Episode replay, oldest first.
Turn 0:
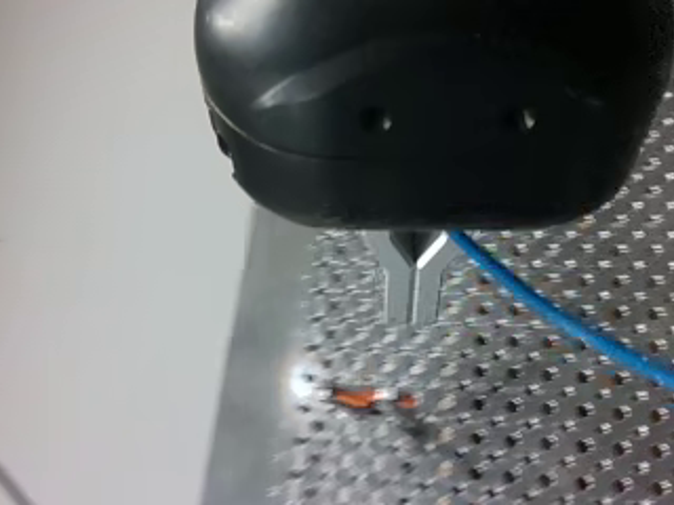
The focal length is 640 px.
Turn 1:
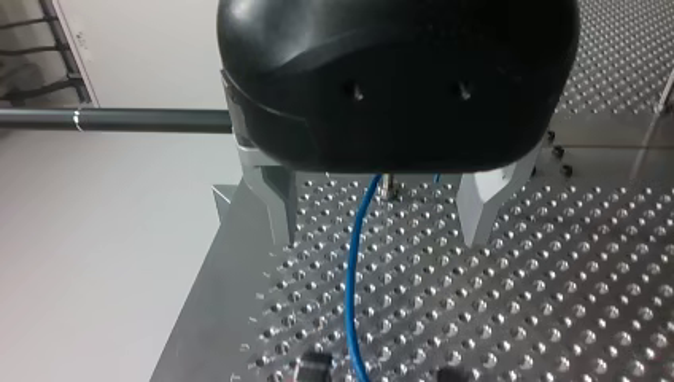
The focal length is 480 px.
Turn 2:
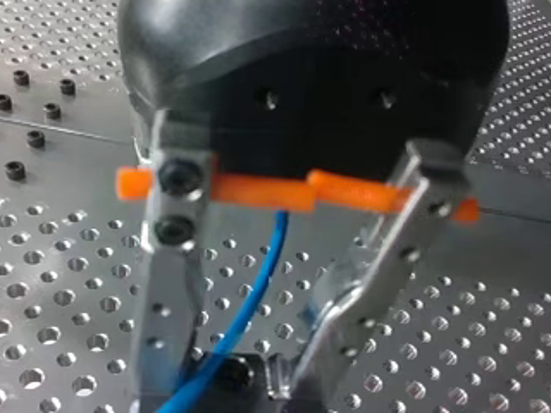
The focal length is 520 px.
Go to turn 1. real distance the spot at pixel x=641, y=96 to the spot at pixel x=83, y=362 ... 1150 mm
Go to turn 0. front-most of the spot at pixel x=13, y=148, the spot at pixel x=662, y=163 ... the spot at pixel x=662, y=163
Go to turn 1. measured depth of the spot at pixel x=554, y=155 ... 443 mm
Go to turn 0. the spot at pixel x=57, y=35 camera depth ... 596 mm
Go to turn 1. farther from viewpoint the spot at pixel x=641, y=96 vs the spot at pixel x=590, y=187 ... the spot at pixel x=641, y=96
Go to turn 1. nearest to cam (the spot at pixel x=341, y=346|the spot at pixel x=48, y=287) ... the spot at pixel x=341, y=346
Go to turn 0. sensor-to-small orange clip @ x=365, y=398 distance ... 402 mm
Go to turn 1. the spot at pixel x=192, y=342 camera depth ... 296 mm
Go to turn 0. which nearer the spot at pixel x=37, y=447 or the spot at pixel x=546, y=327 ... the spot at pixel x=546, y=327
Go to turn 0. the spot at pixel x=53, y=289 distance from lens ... 494 mm
